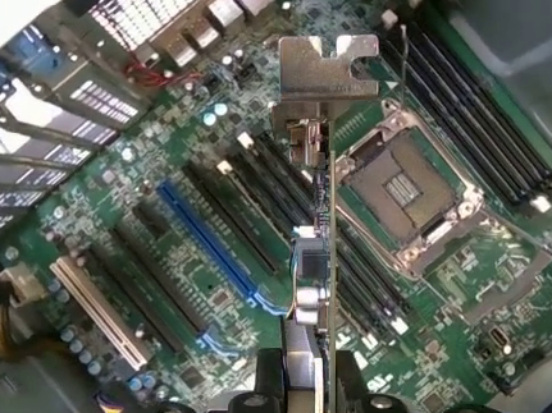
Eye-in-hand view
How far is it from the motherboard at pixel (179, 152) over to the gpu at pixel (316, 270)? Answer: about 20.0 centimetres
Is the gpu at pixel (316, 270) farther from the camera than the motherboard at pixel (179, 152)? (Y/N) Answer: N
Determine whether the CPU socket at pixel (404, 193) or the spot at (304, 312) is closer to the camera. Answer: the spot at (304, 312)
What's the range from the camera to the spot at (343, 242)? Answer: about 32.0 centimetres
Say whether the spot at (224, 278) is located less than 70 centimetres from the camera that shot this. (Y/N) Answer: Y
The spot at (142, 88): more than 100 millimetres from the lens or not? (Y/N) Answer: Y
